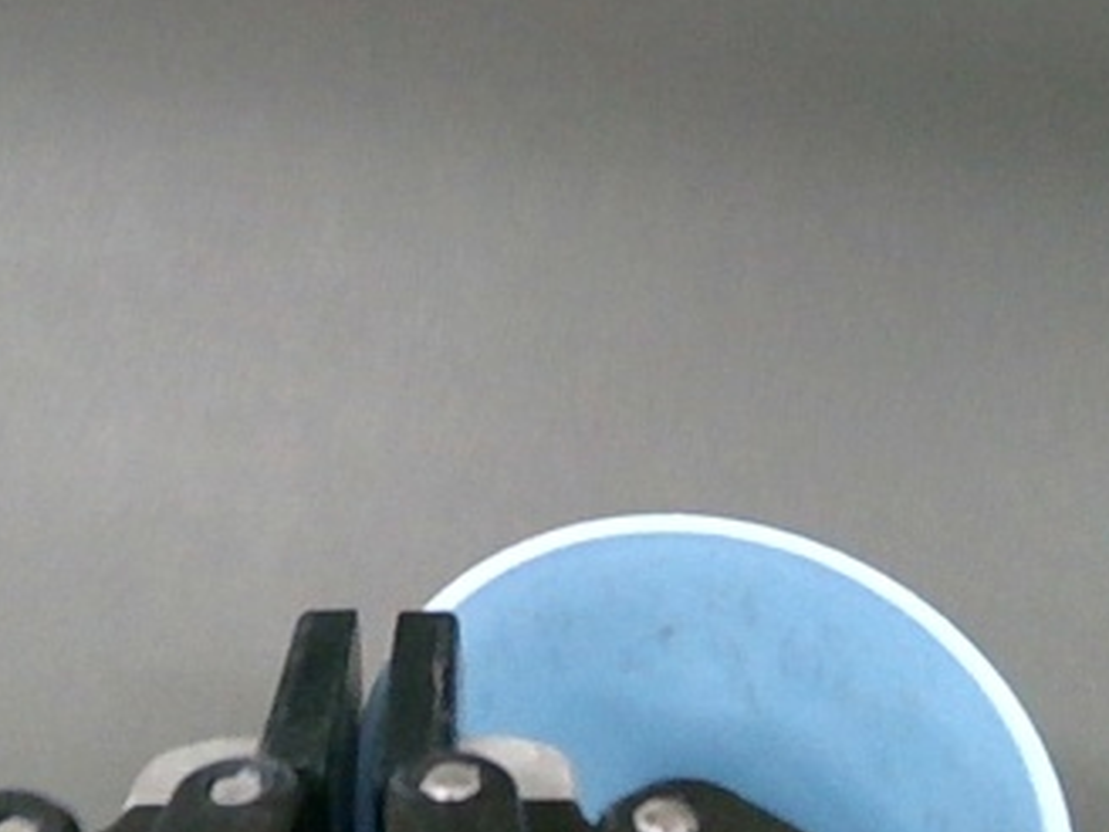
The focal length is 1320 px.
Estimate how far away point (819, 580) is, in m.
0.157
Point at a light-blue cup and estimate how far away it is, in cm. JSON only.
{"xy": [674, 644], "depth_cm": 16.7}
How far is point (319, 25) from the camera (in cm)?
39.6
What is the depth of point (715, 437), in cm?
33.7
